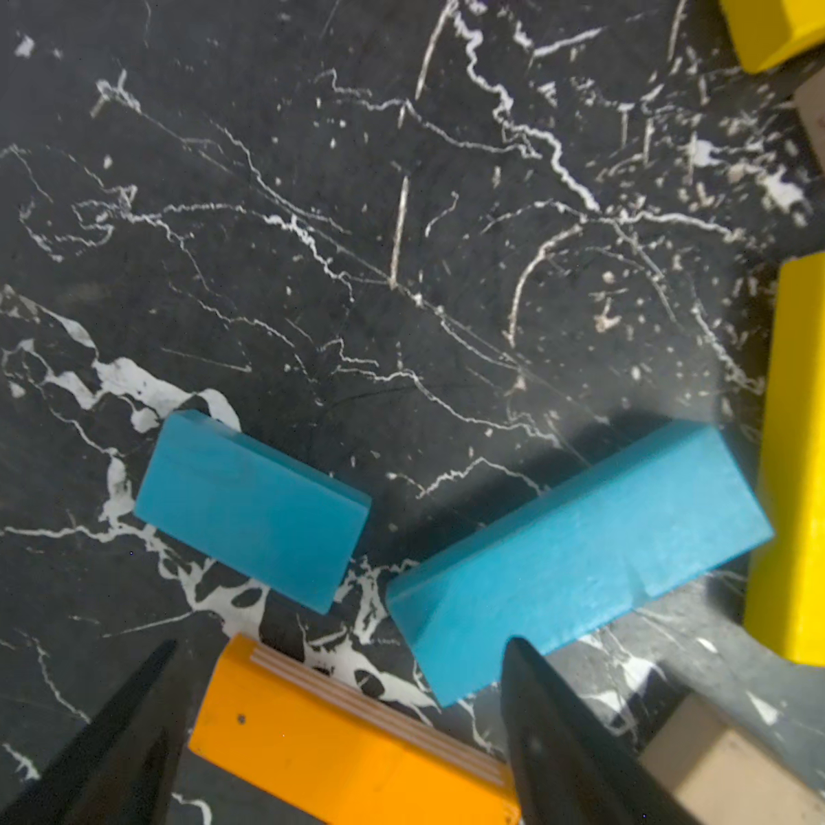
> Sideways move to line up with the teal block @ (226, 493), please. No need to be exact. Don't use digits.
Three centimetres left
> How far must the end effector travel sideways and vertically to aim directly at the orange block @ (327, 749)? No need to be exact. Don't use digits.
One centimetre left / four centimetres down
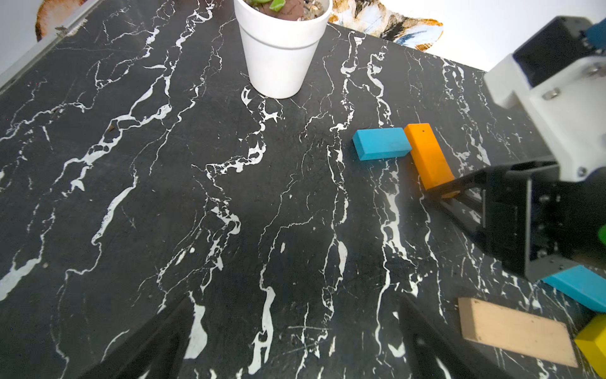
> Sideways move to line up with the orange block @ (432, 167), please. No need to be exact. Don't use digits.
Fifteen centimetres right
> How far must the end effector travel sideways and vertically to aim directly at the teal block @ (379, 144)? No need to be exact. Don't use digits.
Nine centimetres right / two centimetres up
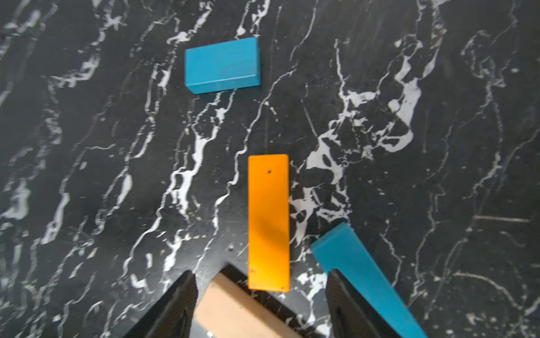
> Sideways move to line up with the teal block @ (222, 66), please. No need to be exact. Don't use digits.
Three centimetres left
